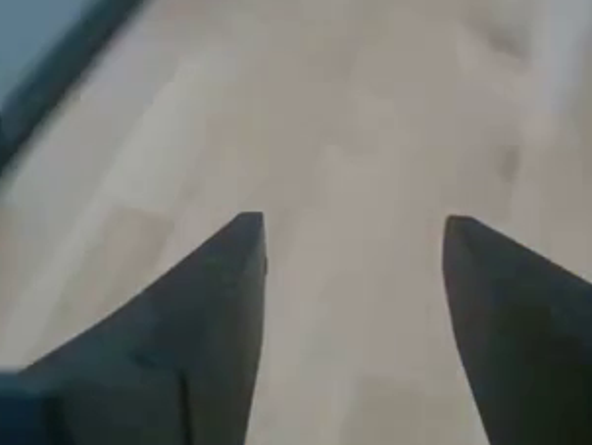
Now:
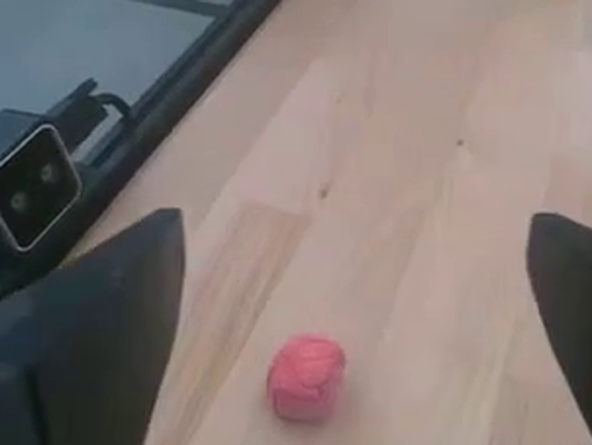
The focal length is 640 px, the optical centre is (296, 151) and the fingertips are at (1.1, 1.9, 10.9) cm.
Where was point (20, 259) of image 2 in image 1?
out of view
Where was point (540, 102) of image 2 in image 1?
[413, 86]
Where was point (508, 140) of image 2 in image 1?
[380, 128]
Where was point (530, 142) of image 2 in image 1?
[401, 130]
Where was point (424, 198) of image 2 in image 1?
[292, 195]
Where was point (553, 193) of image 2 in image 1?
[420, 184]
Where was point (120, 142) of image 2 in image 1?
out of view
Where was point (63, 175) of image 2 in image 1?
out of view
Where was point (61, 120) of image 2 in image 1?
out of view
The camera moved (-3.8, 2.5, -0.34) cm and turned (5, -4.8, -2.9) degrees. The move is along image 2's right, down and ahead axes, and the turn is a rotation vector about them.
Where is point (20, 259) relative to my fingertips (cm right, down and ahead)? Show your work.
In image 1: out of view, so can't triangulate
Depth ≈ 26.2 cm
Right of the camera = (x - centre x) · depth / focal length = (20 - 296) · 26.2 / 640 = -11.3 cm
Down from the camera = (y - centre y) · depth / focal length = (259 - 151) · 26.2 / 640 = 4.4 cm
Offset = (right, down, depth) - fingertips = (-11.3, 4.4, 26.2) - (1.1, 1.9, 10.9) = (-12.4, 2.5, 15.3) cm
Between the fingers? no
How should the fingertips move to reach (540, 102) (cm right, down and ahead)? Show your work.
In image 1: (413, 86)
Lens distortion: small
Without the rotation = (413, 86) rotated by (-5, 4.8, 2.9) degrees = (471, 149)
Parallax in x = 471 - 540 = -69 px
Pixels from centre = 471 - 296 = 175 px
Depth = (focal length · move right - pixels from centre · move ahead) / parallax = (640 · (-3.8) - 175 · (-0.34)) / (-69) = (-2432 - (-59.5)) / (-69) = -2372.5 / (-69) = 34.4 cm
Right of the camera = (x - centre x) · depth / focal length = (540 - 296) · 34.4 / 640 = 13.1 cm
Down from the camera = (y - centre y) · depth / focal length = (102 - 151) · 34.4 / 640 = -2.6 cm
Offset = (right, down, depth) - fingertips = (13.1, -2.6, 34.4) - (1.1, 1.9, 10.9) = (12.0, -4.5, 23.5) cm
Between the fingers? no
